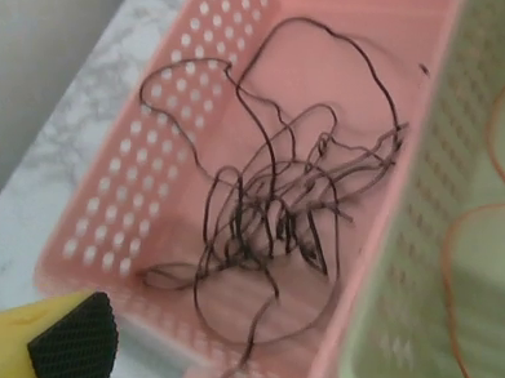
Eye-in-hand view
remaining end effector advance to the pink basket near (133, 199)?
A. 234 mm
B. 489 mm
A
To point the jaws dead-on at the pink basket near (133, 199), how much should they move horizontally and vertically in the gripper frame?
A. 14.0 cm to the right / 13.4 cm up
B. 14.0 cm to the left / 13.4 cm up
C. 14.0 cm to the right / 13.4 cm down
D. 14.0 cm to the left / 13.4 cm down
D
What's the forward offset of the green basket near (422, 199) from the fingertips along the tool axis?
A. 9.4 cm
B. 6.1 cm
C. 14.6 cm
C
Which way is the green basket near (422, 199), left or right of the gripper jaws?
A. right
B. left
A
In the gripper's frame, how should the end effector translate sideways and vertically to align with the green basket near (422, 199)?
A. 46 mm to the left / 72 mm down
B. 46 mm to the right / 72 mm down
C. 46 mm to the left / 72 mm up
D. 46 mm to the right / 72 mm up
B
